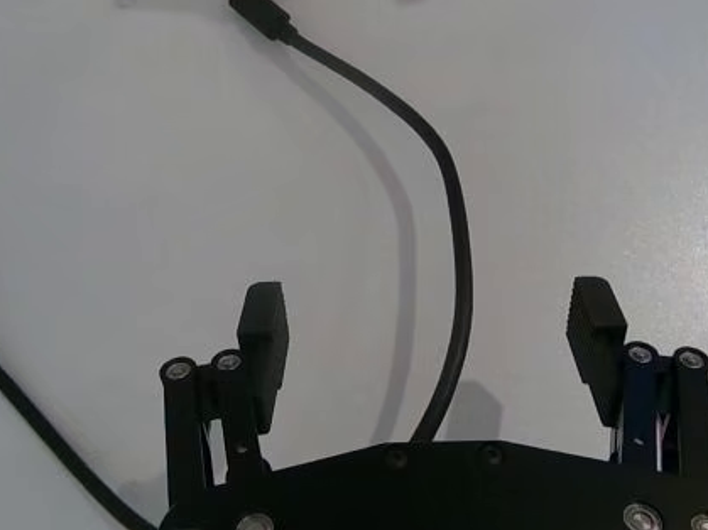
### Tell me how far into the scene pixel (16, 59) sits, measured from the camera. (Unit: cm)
30.9 cm or so.

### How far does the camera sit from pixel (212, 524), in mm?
112 mm.

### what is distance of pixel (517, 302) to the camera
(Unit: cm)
Approximately 24.4 cm.

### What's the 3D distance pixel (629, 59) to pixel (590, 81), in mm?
Around 22 mm, point to point.

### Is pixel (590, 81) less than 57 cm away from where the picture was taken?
yep

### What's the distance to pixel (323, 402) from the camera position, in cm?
Approximately 24.0 cm.

